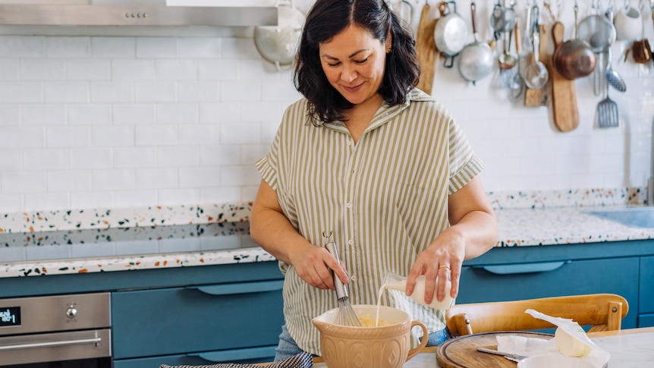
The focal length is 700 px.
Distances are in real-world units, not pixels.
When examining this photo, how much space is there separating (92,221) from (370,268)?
160 centimetres

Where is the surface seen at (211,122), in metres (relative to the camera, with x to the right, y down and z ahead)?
(-0.46, -0.24, 2.80)

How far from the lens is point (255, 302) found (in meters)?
2.27

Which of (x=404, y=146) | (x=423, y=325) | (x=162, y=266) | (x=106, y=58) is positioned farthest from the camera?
(x=106, y=58)

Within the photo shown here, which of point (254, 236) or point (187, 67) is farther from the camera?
point (187, 67)

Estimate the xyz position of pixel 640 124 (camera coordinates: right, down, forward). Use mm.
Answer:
(1428, -273, 3205)

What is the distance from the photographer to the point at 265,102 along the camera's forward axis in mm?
2838

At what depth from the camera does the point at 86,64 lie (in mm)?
2674

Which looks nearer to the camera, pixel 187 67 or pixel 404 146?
pixel 404 146

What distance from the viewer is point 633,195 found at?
3207 millimetres

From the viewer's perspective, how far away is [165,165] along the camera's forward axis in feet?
9.11

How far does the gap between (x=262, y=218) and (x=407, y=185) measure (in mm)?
340

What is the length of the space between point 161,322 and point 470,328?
109 cm

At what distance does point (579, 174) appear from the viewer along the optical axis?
10.4ft

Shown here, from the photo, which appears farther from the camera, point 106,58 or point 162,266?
point 106,58

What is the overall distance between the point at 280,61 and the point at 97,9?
2.52 feet

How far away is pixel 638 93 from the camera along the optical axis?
3.19 metres

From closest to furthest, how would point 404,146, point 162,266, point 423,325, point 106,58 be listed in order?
point 423,325 → point 404,146 → point 162,266 → point 106,58

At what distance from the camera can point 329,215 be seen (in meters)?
1.48

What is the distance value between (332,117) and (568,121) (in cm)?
193

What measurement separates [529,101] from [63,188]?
1965 mm

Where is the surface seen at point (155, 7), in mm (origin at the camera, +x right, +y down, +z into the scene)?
(-560, -576, 2305)

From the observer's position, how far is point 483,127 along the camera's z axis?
3.05m
